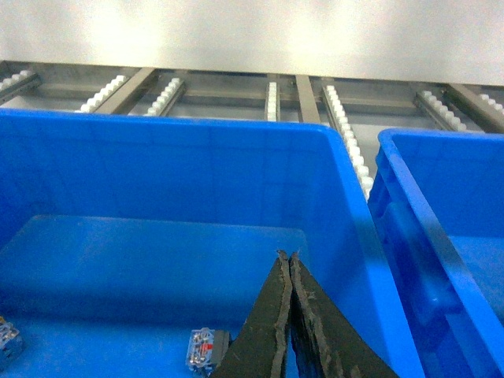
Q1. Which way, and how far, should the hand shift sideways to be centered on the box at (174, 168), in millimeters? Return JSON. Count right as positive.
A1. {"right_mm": -119}

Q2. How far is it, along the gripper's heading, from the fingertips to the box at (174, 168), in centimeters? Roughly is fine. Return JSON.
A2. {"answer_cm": 28}

